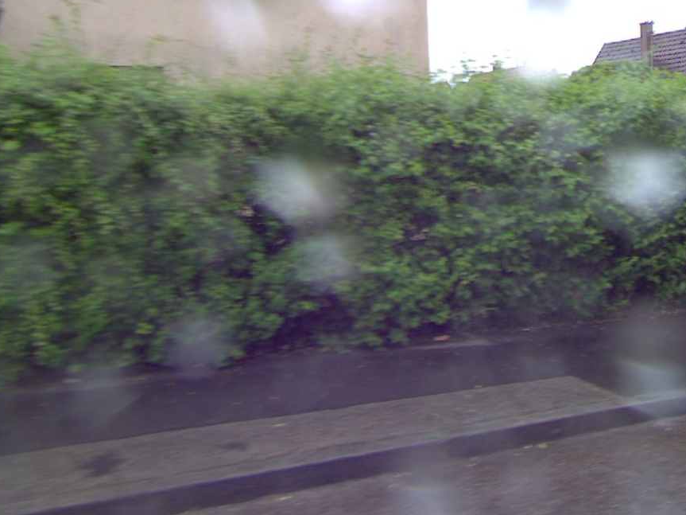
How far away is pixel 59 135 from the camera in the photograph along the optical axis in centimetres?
502

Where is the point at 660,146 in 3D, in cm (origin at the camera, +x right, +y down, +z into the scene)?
(308, -103, 729)

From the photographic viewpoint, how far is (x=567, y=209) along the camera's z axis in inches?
270

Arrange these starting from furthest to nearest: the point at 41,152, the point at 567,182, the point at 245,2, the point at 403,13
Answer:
the point at 403,13, the point at 245,2, the point at 567,182, the point at 41,152

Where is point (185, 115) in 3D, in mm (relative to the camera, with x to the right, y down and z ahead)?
(-1063, -932, 5410)

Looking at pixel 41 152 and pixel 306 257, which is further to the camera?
pixel 306 257

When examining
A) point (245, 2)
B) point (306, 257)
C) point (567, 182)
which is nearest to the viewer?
point (306, 257)

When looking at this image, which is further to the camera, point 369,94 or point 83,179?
point 369,94

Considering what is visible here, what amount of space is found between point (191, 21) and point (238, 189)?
15.6 ft

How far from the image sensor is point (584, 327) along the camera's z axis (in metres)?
7.36

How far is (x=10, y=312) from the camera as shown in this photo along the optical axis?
507cm

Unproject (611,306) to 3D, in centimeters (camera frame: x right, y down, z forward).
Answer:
(270, 48, 769)

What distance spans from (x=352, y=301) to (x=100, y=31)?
5.07m

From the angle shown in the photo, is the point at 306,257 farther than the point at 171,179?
Yes

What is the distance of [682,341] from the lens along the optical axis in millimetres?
8275

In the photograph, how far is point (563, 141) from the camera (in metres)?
6.89

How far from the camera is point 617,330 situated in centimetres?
752

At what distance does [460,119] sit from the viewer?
20.7ft

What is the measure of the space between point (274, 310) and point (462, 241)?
5.35ft

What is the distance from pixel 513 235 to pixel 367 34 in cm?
506

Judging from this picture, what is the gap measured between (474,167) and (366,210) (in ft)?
3.44

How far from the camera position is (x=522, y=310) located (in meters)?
7.23

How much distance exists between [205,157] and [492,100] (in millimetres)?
2512
